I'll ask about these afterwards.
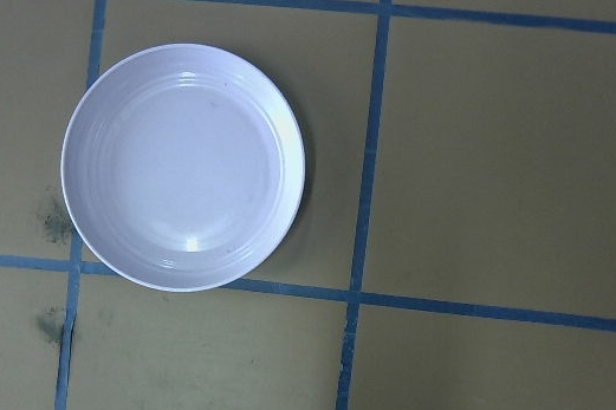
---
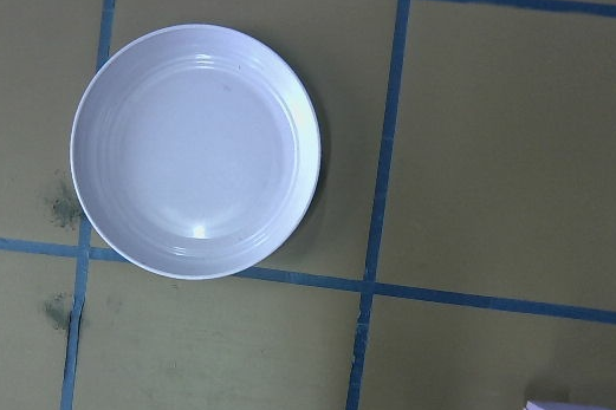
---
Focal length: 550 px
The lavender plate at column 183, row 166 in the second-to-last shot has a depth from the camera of 458 millimeters.
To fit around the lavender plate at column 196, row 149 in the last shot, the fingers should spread 198 millimeters.
